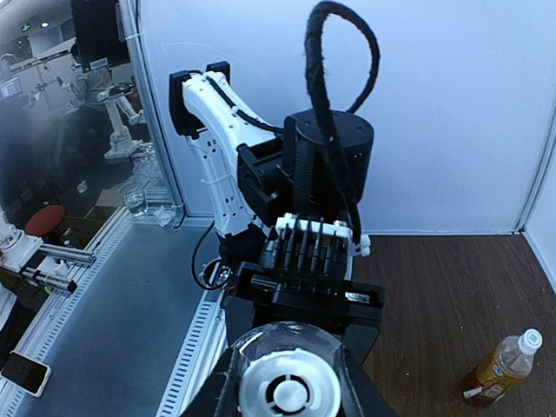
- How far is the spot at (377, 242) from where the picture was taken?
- 27.3 inches
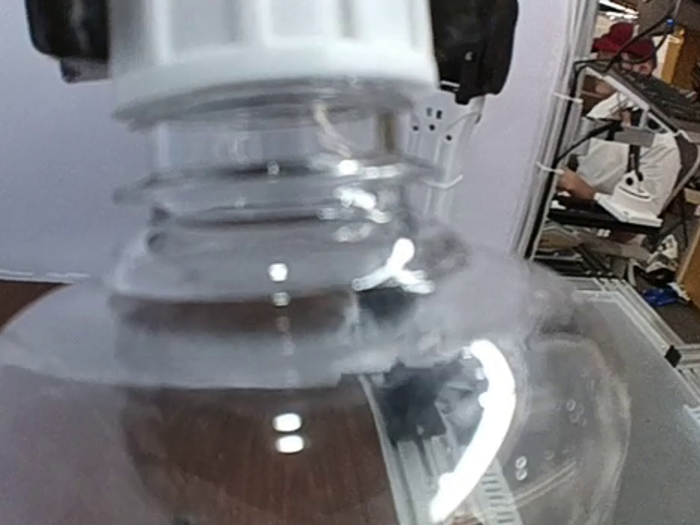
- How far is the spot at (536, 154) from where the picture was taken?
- 28.8 inches
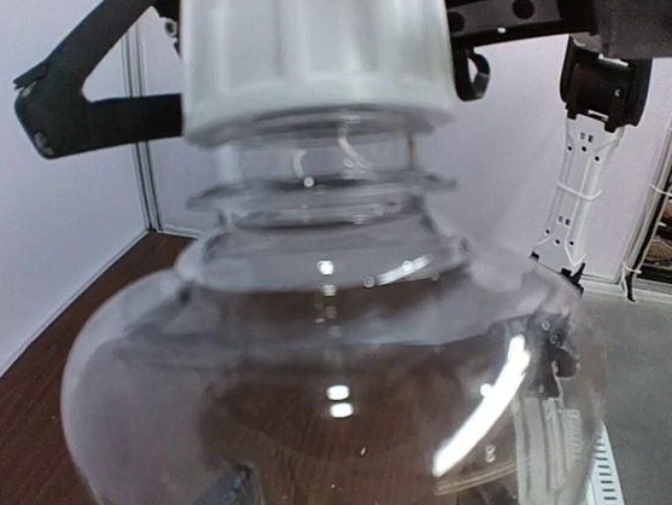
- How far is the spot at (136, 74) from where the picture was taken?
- 27.1 inches
